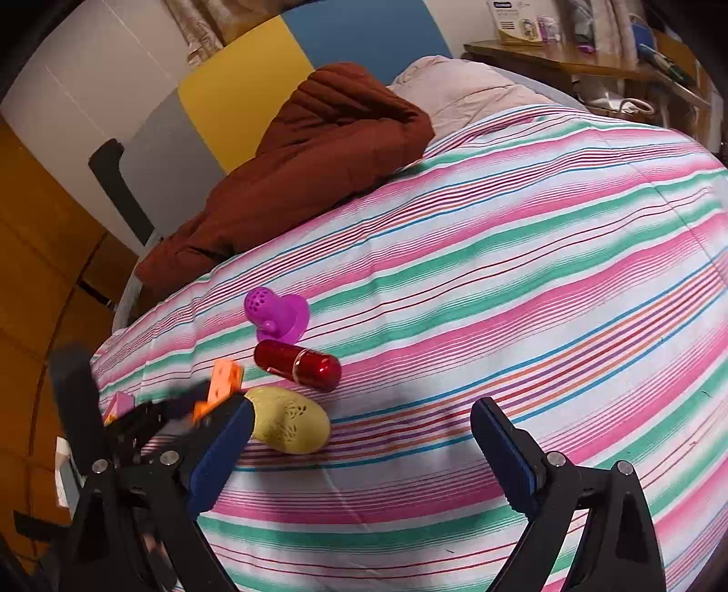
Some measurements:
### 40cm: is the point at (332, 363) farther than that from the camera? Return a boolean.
False

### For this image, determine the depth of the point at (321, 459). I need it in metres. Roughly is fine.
Approximately 0.17m.

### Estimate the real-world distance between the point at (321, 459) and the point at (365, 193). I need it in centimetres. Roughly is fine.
Best guess: 26cm.

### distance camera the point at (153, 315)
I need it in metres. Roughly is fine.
0.38m, roughly.

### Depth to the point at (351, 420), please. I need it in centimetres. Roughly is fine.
17cm, roughly.

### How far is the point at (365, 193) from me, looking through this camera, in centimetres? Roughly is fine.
28cm from the camera.

